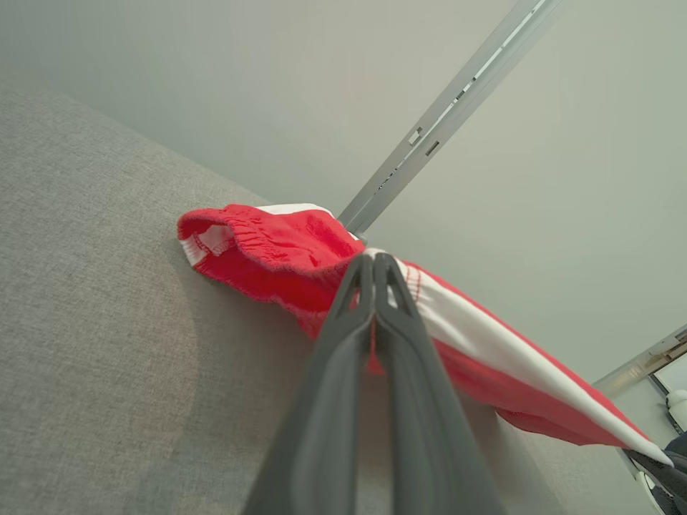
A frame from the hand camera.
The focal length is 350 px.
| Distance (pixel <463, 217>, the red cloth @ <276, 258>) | 0.674 m. |
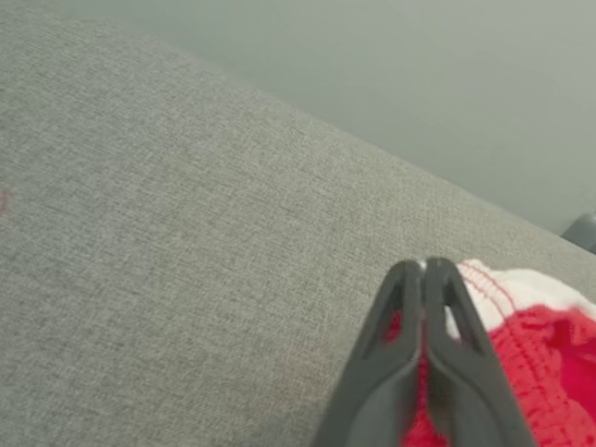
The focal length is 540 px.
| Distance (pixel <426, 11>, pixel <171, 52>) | 0.315 m. |
